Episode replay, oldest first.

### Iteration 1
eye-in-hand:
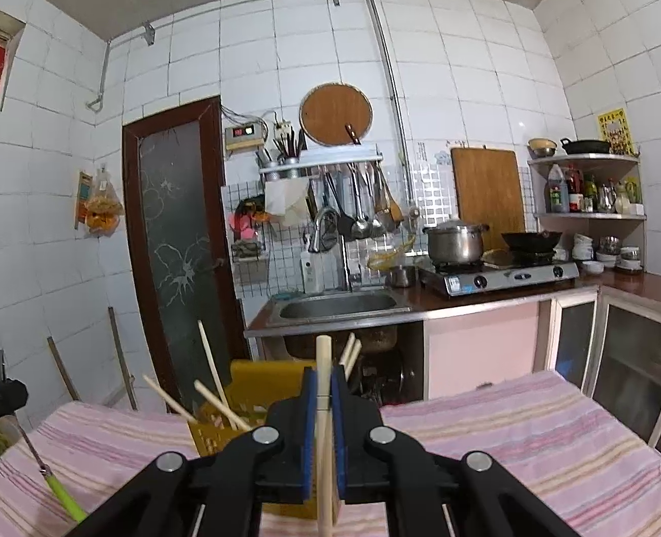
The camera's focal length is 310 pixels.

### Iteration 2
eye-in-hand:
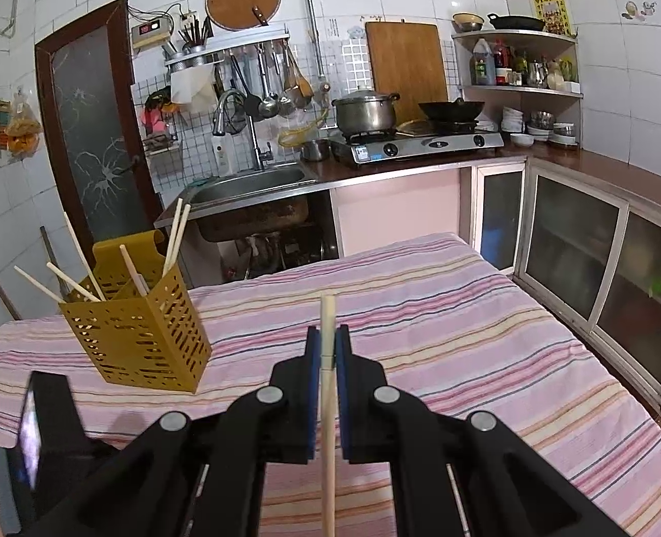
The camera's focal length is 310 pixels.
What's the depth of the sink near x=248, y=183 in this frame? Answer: ~118.8 cm
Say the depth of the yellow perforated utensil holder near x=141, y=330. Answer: ~26.9 cm
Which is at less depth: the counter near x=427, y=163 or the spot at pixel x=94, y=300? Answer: the spot at pixel x=94, y=300
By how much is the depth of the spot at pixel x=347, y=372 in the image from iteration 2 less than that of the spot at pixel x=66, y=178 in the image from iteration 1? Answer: 111.9 cm
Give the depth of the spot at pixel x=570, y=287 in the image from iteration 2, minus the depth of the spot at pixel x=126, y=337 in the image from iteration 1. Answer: -51.0 cm
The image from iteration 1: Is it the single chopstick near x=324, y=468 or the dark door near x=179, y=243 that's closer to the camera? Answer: the single chopstick
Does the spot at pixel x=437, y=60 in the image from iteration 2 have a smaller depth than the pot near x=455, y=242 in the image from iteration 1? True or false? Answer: false
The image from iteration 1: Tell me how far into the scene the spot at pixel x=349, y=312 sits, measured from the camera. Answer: ~113.3 cm
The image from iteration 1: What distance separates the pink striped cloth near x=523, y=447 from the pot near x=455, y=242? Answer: ~95.8 cm
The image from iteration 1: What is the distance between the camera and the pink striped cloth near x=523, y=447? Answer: ~30.5 cm
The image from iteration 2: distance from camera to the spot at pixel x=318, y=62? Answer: ~126.9 cm
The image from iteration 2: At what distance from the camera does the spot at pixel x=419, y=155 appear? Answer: ~112.7 cm
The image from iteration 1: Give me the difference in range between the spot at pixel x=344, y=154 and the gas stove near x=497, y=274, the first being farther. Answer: ~37.6 cm
